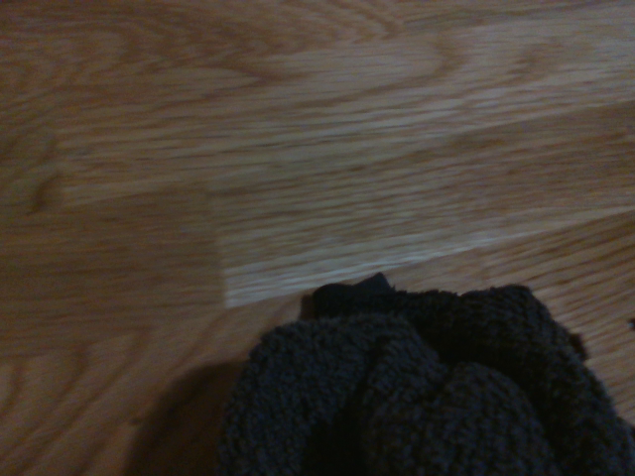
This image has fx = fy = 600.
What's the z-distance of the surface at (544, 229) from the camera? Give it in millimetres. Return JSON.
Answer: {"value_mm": 235}
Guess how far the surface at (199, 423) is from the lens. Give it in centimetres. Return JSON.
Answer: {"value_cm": 19.2}
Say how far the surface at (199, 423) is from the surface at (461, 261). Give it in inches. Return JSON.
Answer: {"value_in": 4.3}
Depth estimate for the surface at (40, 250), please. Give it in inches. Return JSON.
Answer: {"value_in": 8.0}
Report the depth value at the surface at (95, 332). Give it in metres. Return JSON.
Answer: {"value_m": 0.196}
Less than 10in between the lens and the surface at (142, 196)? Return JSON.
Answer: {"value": true}
